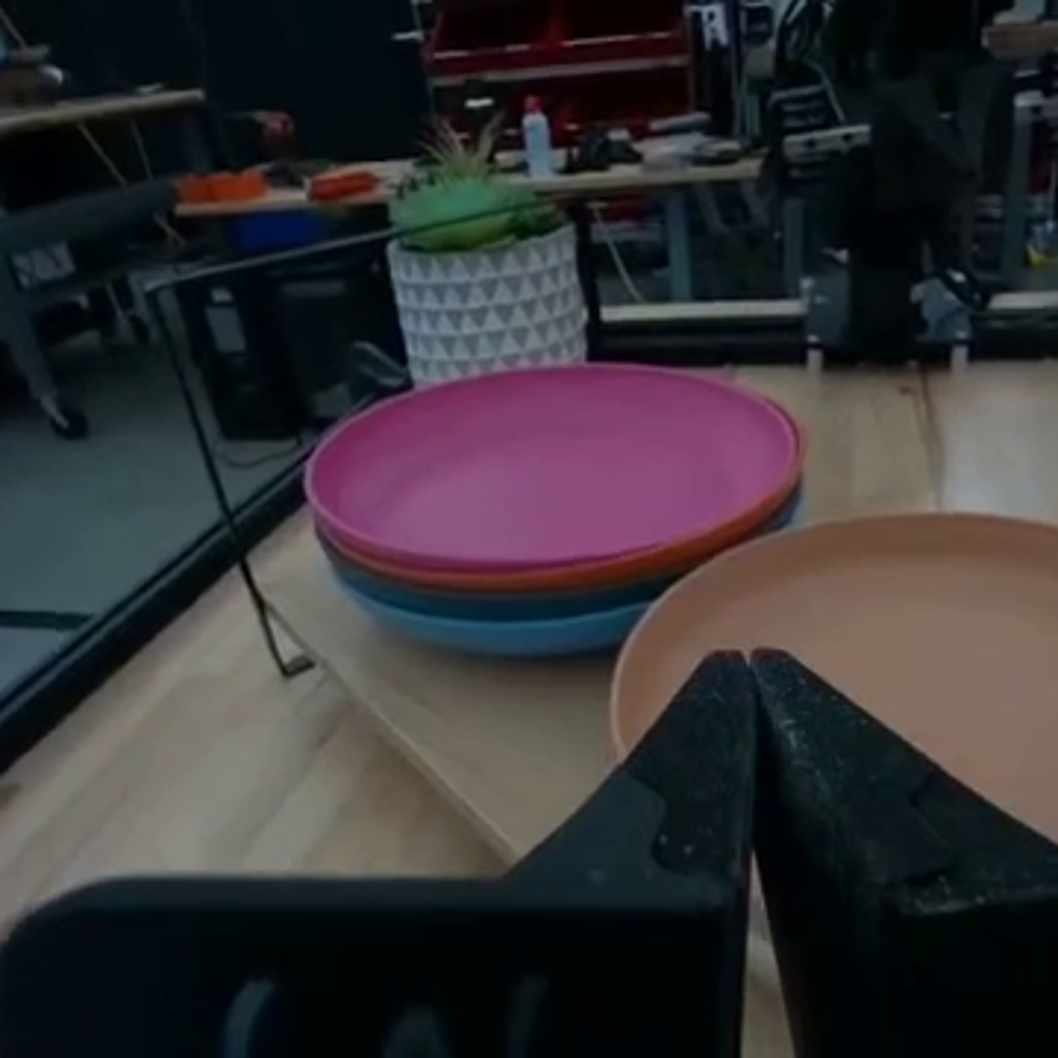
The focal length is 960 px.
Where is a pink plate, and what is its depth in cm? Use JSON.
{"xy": [539, 468], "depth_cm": 42.2}
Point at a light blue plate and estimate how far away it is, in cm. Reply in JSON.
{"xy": [586, 633], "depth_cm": 32.2}
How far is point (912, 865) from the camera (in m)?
0.061
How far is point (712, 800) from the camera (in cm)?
7.0
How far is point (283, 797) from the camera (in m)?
0.358
